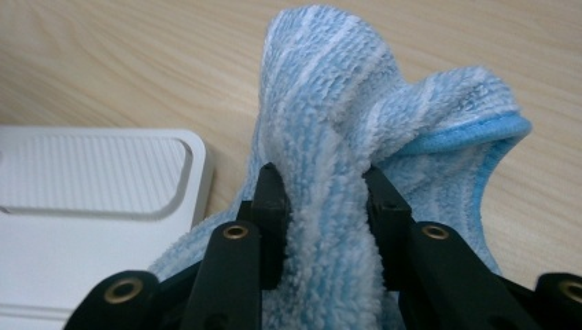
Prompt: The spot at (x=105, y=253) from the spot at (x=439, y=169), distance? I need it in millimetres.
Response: 144

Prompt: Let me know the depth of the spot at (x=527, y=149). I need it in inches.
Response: 5.8

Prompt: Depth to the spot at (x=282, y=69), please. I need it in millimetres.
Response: 85

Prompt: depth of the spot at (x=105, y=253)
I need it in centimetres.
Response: 13.6

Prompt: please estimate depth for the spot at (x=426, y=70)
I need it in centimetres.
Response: 17.6

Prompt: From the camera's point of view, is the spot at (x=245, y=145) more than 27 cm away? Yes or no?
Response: no

